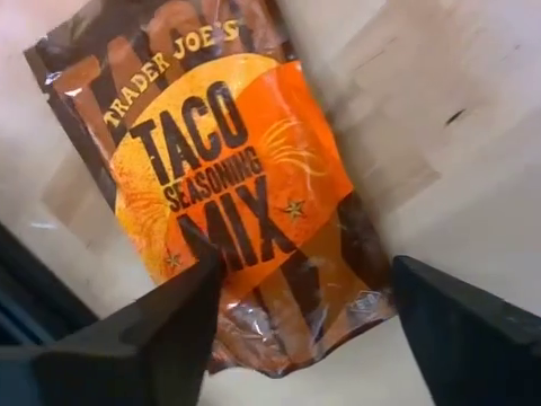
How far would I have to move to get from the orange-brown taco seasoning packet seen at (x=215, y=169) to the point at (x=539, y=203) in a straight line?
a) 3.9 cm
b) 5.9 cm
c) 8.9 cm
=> c
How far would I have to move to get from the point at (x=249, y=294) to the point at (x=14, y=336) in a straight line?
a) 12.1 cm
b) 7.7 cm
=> a
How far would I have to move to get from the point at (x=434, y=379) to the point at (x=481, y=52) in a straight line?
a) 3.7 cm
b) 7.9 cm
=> b
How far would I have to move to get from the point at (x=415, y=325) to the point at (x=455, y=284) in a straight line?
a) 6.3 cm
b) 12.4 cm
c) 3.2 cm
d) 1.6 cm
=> d
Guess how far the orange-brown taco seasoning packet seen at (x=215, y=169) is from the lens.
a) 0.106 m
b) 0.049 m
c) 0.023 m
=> a
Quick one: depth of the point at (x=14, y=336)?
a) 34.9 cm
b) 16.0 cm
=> b
